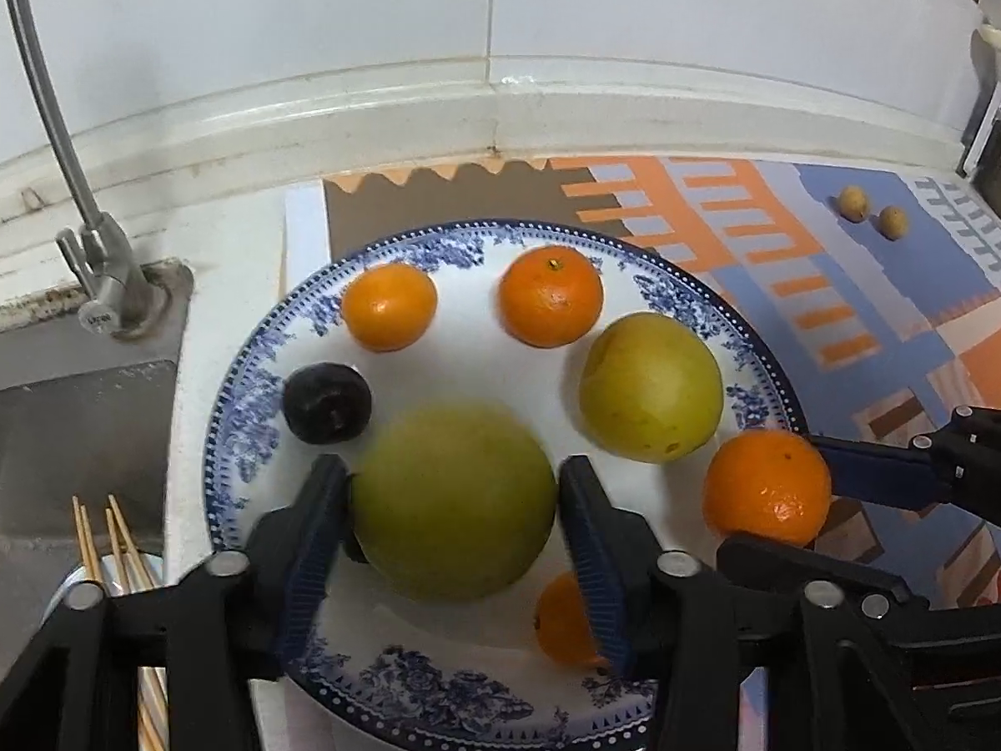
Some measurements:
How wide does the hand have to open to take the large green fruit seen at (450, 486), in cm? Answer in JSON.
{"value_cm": 4.2}
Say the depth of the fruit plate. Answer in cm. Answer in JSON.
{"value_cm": 11.3}
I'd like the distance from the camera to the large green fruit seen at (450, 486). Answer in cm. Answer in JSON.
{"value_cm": 9.1}
